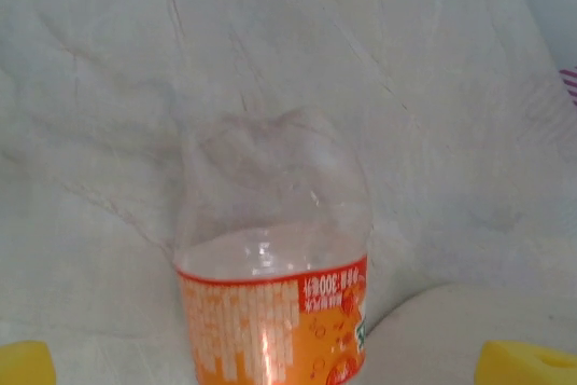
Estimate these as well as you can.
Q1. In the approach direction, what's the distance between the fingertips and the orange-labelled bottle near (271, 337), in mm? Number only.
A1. 24

